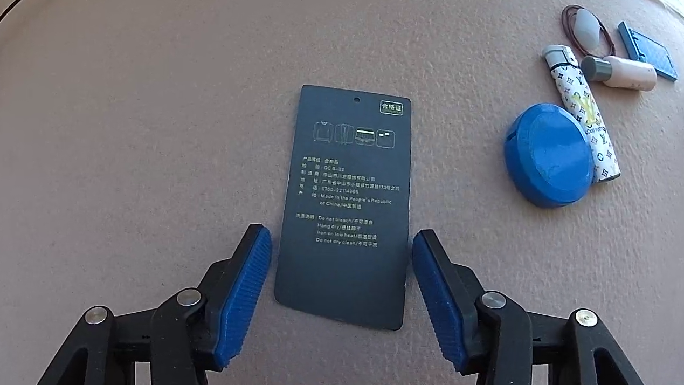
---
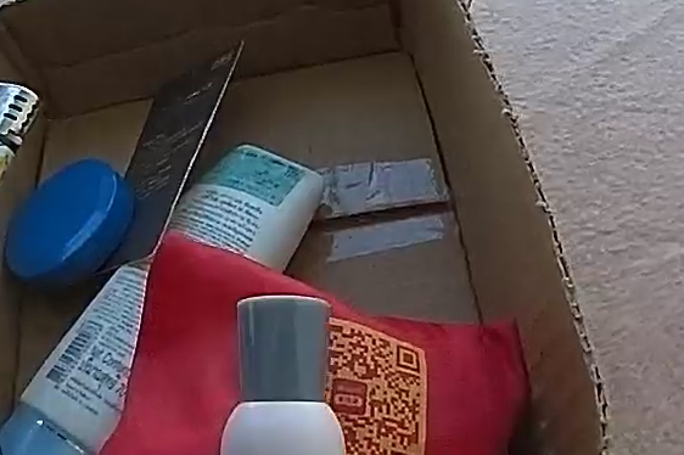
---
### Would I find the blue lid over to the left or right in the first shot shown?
Right.

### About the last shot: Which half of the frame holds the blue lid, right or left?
Left.

